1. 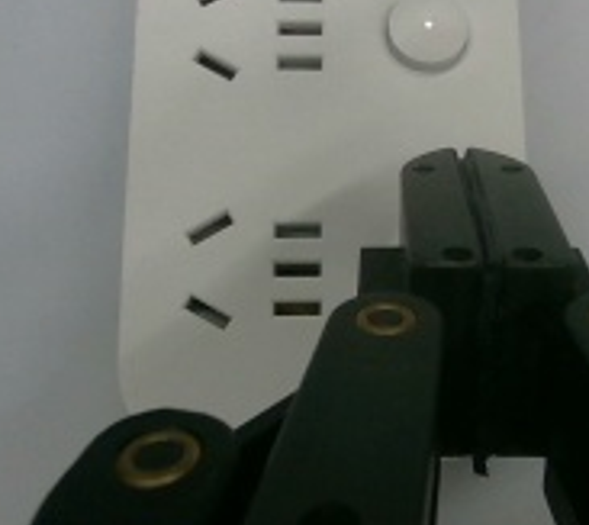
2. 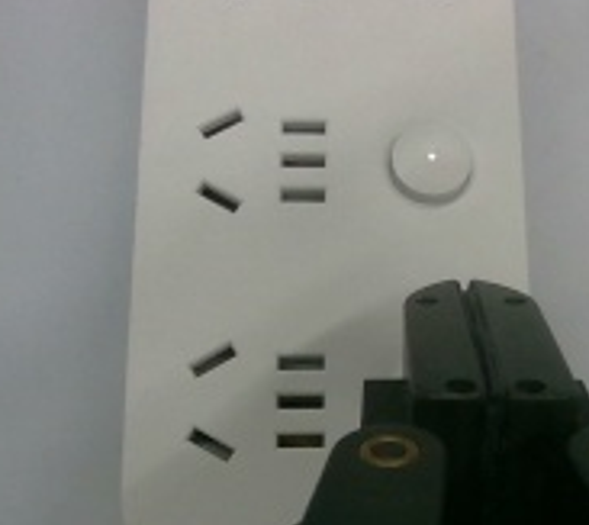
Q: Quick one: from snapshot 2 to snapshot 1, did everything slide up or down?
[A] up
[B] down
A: [A]
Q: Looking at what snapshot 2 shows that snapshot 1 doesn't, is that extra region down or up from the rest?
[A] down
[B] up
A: [B]
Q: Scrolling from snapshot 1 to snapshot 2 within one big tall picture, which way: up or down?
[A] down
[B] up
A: [B]
